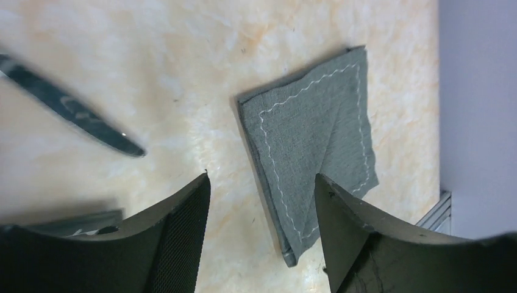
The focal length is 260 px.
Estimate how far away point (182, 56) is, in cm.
26.5
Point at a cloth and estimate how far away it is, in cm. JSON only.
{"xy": [304, 117], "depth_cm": 36.7}
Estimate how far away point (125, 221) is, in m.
0.08
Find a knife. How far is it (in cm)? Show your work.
Position in the image: (61, 102)
Edges: (63, 117), (76, 98)
Size in pixels = √((76 - 63)² + (117 - 98)²) = 23 px
Actual size ≈ 1.8 cm
Depth = focal length × actual size / size in pixels = 260 × 1.8 / 23 = 20.3 cm
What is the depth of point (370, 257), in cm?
7.2
